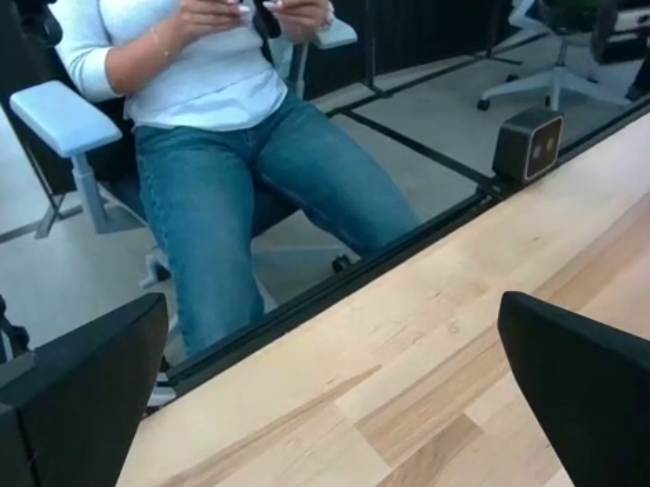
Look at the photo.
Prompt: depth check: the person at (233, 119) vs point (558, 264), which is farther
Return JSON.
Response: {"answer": "person at (233, 119)"}

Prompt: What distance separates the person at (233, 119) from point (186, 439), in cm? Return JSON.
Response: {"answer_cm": 52.3}

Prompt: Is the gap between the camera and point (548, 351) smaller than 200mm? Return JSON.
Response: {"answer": true}

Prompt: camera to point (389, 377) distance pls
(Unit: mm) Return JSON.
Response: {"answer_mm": 244}

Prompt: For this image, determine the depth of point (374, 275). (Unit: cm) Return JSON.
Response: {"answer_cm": 30.4}

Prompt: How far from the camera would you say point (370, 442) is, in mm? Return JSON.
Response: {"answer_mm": 217}

